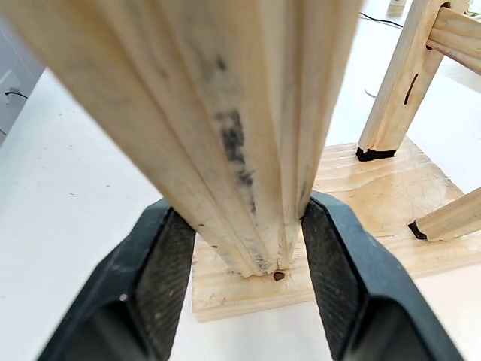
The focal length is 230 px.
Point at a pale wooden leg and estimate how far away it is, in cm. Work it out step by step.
Pixel: (415, 64)
Edge pixels: (386, 74), (427, 90)
Size in the image = sqrt((427 - 386)^2 + (90 - 74)^2) = 44 px
Physical size: about 3.7 cm
Depth = focal length * physical size / size in the image = 230 * 3.7 / 44 = 19.3 cm
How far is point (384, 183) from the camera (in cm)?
22.1
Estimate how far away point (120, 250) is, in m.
0.059
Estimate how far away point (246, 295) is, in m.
0.147
